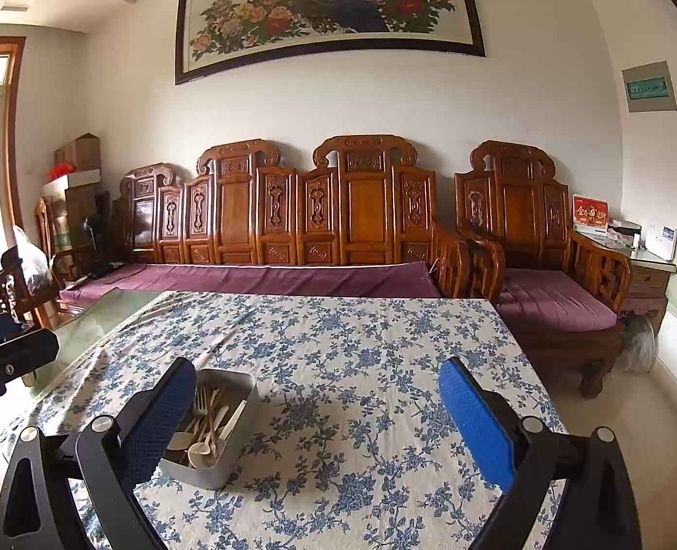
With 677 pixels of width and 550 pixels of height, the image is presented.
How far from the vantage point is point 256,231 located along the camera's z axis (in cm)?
155.2

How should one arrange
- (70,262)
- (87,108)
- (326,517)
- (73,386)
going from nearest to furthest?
(326,517), (73,386), (70,262), (87,108)

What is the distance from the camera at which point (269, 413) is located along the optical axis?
1.511 ft

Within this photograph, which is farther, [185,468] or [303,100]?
[303,100]

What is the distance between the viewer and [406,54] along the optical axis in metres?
1.25

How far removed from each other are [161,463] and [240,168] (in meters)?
1.52

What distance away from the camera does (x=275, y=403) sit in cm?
48.4

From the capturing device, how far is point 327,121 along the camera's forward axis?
1431 mm

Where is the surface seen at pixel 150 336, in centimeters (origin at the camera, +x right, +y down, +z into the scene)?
(-49.4, 16.4, 67.1)

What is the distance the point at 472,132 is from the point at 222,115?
1.39m

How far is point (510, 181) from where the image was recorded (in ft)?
4.35

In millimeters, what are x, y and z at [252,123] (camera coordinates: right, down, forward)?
(-467, -851, 1477)

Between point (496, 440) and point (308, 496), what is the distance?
1.146 ft

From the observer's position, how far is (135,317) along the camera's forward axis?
764 millimetres

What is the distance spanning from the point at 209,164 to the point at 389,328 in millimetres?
1428

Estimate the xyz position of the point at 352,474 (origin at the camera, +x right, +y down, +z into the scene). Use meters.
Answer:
(0.024, 0.273, 0.347)

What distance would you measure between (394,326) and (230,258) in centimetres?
116.0

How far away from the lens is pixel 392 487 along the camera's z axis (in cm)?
32.2

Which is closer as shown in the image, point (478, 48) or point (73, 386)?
point (73, 386)

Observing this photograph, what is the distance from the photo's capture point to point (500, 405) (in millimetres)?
81

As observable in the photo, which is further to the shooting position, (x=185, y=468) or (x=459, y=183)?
(x=459, y=183)

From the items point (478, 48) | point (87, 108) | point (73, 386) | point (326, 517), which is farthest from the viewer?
point (87, 108)

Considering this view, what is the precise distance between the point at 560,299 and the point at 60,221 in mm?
2834
